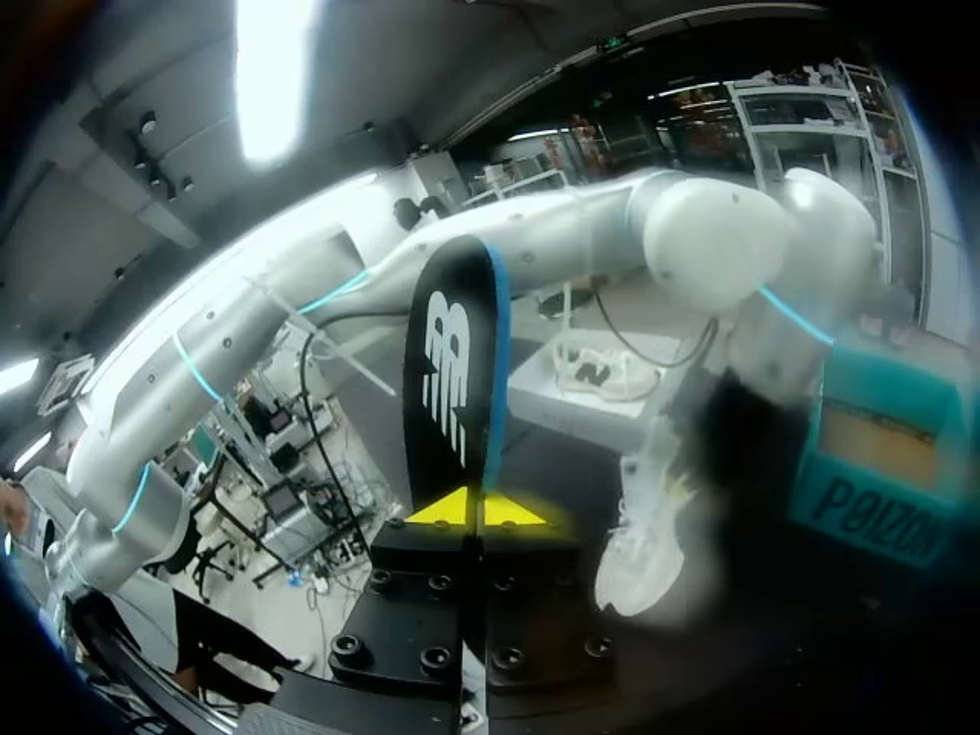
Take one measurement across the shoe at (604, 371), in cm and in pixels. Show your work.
Actual span: about 11.8 cm
Edge pixels: (600, 398), (609, 349)
Span in the image = sqrt((609 - 600)^2 + (398 - 349)^2) = 50 px
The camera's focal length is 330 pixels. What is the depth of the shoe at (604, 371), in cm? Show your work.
Distance = focal length * actual span / span in the image = 330 * 11.8 / 50 = 77.9 cm
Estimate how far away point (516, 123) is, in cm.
378.2
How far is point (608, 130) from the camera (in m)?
3.542
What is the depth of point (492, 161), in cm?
441.4
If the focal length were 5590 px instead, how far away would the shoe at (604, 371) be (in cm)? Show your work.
Distance = focal length * actual span / span in the image = 5590 * 11.8 / 50 = 1319.2 cm
